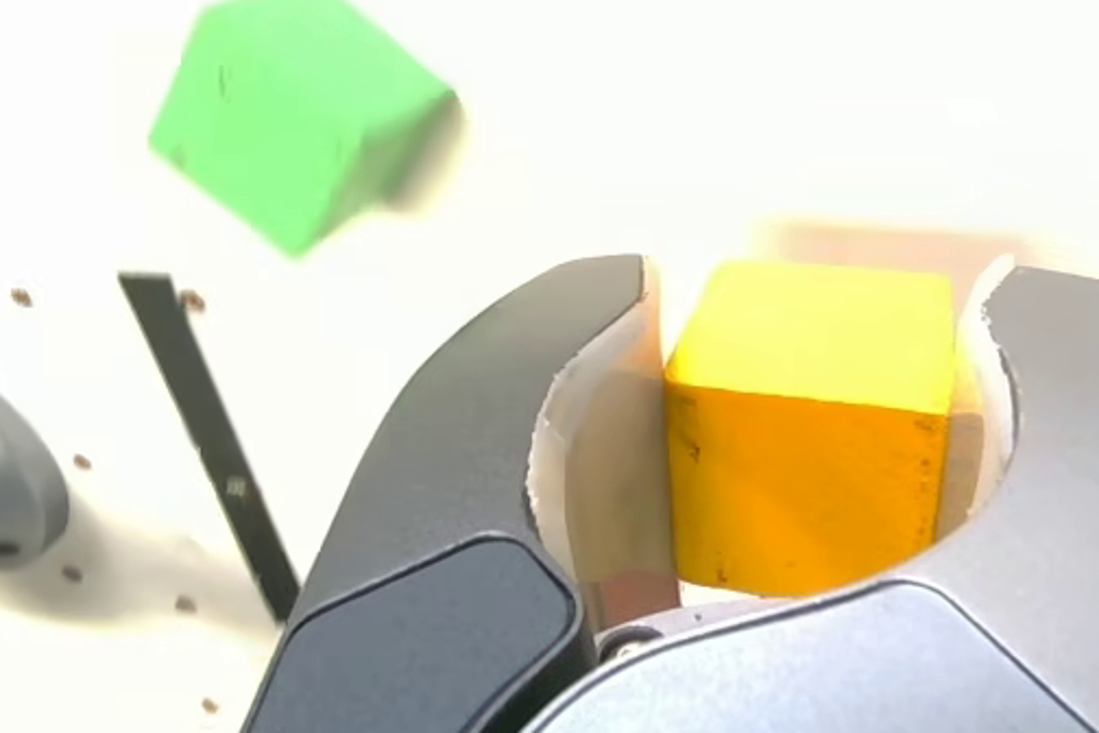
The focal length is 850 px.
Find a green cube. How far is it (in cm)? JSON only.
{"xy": [295, 107], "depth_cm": 16.4}
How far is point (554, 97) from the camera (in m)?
0.195
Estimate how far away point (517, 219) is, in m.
0.213
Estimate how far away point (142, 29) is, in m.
0.210
